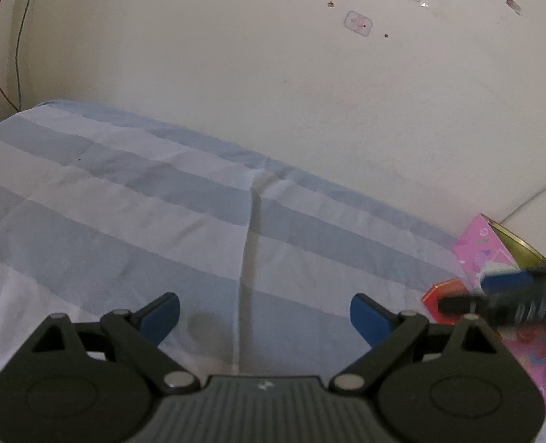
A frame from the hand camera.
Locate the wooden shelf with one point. not in the image
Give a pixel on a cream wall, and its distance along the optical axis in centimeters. (x=271, y=78), 33.9 centimetres
